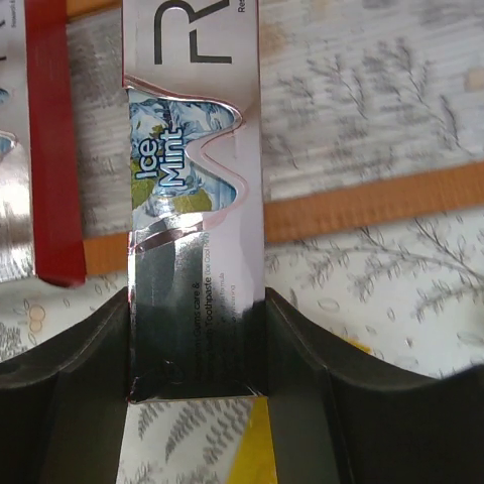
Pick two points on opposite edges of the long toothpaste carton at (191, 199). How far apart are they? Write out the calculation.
True span: about 4.2 cm
Opposite edges: (132, 200), (261, 198)
Span in pixels = sqrt((261 - 132)^2 + (200 - 198)^2) = 129 px
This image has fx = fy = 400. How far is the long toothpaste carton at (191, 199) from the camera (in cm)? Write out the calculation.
Distance from the camera = focal length * true span / span in pixels = 400 * 4.2 / 129 = 13.0 cm
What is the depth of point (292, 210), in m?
0.193
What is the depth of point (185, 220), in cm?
12.7
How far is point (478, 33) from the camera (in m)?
0.212
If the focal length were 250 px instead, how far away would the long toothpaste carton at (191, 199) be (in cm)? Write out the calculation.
Distance from the camera = focal length * true span / span in pixels = 250 * 4.2 / 129 = 8.1 cm
